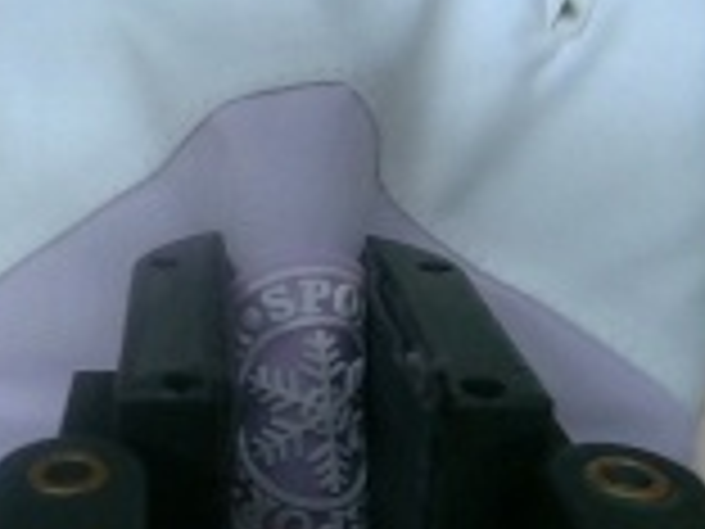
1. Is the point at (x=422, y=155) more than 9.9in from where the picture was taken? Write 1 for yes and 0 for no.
0
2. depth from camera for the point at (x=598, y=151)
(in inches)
4.5in
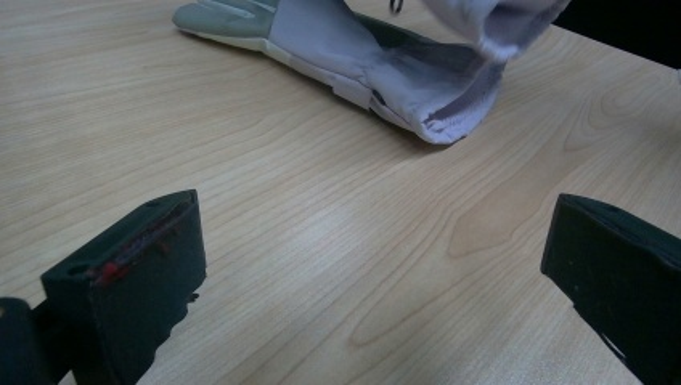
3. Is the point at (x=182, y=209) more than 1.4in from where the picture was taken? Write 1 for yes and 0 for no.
1
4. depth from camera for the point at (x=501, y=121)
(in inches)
9.3in
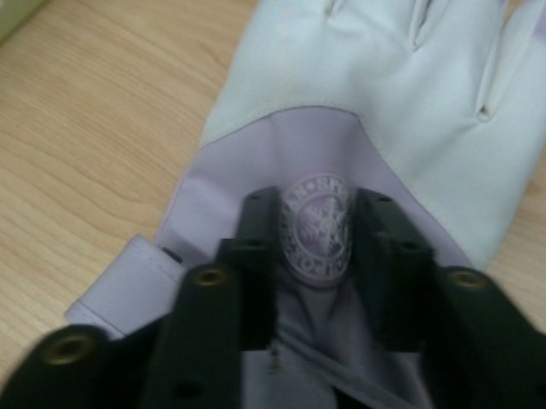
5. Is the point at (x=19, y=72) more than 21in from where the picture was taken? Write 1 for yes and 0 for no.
0
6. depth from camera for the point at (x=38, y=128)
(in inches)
8.0in
